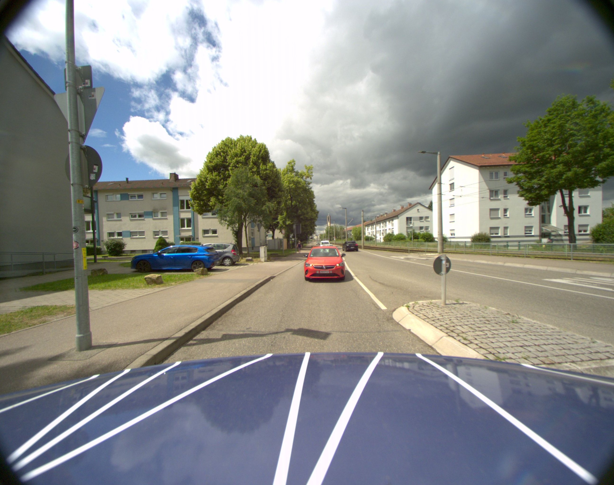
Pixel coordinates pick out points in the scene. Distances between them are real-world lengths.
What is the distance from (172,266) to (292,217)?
3101cm

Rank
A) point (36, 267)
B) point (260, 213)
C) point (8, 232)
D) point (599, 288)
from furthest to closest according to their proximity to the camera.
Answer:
1. point (260, 213)
2. point (36, 267)
3. point (8, 232)
4. point (599, 288)

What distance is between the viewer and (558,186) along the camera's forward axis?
62.3 ft

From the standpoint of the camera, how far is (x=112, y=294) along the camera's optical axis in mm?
7007

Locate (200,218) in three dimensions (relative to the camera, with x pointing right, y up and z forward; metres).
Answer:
(-14.87, 3.67, 29.88)

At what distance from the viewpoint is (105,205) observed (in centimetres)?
3041

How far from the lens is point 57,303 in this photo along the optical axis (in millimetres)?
6029

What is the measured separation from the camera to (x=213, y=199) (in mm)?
21424

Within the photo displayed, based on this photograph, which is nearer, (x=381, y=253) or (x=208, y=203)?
(x=208, y=203)

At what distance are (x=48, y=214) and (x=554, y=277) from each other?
2531 cm

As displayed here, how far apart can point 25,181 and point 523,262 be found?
1072 inches

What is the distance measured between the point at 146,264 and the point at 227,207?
509 inches

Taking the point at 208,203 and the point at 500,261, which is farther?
the point at 208,203

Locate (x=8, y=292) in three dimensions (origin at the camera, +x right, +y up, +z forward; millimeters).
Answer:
(-10299, -1616, 7408)

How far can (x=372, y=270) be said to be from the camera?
12275mm

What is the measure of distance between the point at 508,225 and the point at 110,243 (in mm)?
53257

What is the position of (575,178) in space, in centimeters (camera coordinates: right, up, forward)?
(2220, 551, 1793)

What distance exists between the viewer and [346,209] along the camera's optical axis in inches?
2078

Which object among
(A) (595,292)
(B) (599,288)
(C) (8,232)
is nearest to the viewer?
(A) (595,292)

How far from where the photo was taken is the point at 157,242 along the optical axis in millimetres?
27207

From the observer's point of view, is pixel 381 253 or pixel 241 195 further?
pixel 381 253

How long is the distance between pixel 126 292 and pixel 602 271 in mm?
18009

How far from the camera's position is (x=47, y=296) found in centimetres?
675
